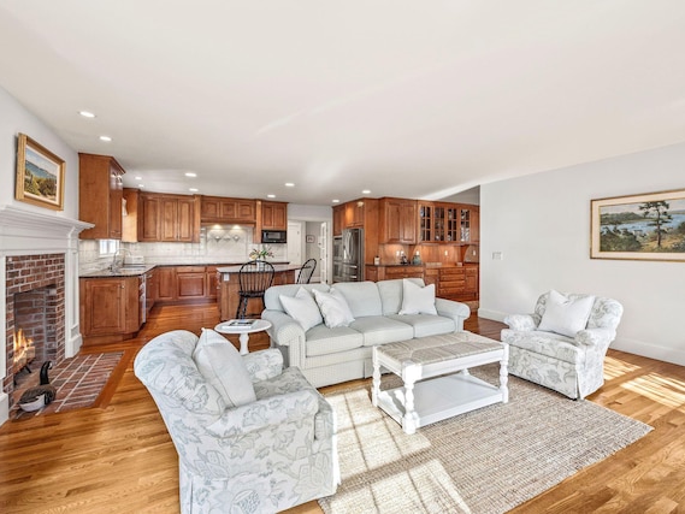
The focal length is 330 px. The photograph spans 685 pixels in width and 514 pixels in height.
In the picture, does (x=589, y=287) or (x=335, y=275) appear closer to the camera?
(x=589, y=287)

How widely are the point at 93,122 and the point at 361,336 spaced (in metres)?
3.21

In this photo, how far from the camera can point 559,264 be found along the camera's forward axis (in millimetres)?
4683

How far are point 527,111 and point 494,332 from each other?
3.19 metres

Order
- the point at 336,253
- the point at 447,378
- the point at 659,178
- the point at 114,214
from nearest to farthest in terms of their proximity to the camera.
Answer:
the point at 447,378 < the point at 659,178 < the point at 114,214 < the point at 336,253

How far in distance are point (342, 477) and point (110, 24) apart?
275 cm

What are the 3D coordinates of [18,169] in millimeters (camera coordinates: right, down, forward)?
(-2631, -715, 2696)

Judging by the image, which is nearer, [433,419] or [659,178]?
[433,419]

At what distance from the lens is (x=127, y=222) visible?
6.65 meters

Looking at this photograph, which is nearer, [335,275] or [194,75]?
[194,75]

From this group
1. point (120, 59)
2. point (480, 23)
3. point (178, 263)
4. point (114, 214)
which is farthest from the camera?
point (178, 263)

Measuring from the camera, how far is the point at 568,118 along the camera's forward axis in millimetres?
2868

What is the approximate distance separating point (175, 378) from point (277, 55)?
6.06 feet

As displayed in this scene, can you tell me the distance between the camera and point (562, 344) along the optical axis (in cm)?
284

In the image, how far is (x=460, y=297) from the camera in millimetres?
7741

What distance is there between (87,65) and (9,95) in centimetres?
105

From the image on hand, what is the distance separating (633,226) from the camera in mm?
3927

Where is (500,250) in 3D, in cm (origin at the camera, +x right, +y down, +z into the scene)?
(268, -10, 553)

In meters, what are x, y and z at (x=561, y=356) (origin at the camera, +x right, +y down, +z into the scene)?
(1.90, 0.86, 2.81)

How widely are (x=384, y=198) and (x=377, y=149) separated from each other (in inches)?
138

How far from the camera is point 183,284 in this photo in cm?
718

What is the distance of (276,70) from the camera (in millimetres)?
2141

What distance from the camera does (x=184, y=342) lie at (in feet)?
5.88
